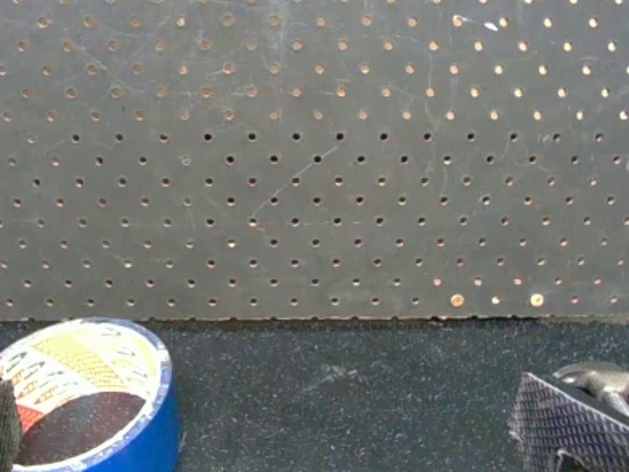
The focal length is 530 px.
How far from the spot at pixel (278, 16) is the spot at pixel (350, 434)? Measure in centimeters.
22.3 centimeters.
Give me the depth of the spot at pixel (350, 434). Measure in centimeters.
26.9 centimeters.
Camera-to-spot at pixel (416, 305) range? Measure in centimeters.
34.2 centimeters.
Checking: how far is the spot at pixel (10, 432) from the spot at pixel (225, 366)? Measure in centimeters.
21.6 centimeters.
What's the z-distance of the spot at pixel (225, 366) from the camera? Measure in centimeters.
30.3 centimeters.
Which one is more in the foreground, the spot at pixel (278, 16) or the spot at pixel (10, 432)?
The spot at pixel (10, 432).
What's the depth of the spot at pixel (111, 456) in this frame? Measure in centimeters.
20.0 centimeters.
